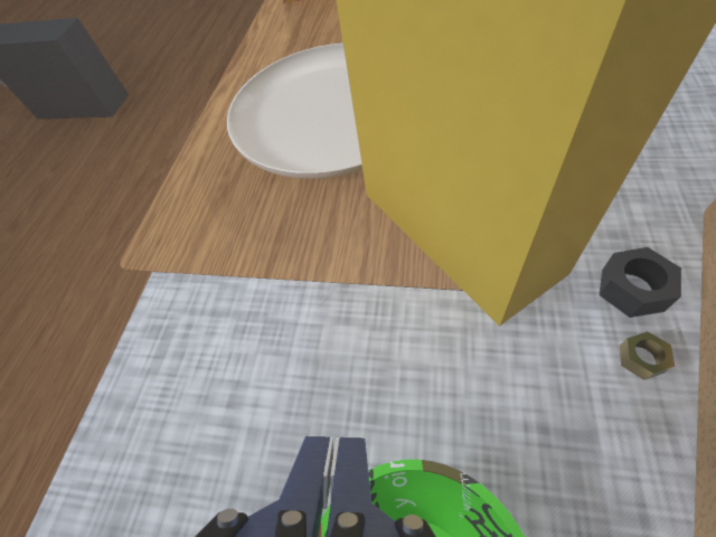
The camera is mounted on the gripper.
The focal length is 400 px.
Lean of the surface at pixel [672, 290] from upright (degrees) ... 89
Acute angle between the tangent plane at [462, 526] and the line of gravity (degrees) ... 31
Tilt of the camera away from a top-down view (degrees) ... 34
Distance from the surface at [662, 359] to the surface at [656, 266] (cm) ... 5.1
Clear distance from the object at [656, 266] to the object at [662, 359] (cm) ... 1.2
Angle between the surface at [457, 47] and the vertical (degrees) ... 0
